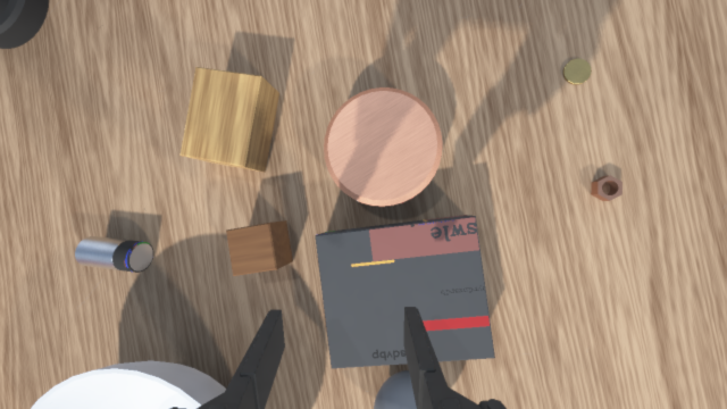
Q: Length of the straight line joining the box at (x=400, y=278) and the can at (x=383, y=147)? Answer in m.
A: ~0.093m
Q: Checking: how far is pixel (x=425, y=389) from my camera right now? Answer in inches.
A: 4.6in or so.
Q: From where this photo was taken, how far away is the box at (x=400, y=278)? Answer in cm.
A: About 20.9cm from the camera.
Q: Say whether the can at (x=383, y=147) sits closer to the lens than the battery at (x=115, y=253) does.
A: yes
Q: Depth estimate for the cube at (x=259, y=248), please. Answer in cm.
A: Roughly 22.1cm.
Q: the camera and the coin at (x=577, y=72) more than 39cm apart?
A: no
